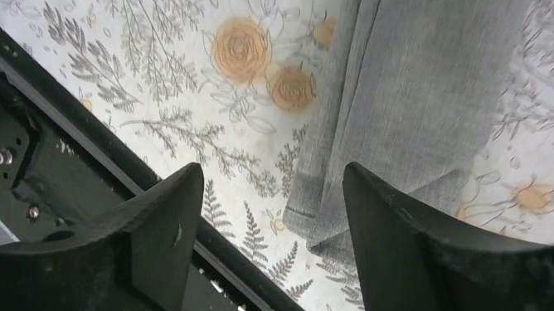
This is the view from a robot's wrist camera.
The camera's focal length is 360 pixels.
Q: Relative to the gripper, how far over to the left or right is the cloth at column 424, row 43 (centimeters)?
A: 8.0 centimeters right
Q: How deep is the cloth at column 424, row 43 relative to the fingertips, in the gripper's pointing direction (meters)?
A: approx. 0.073 meters
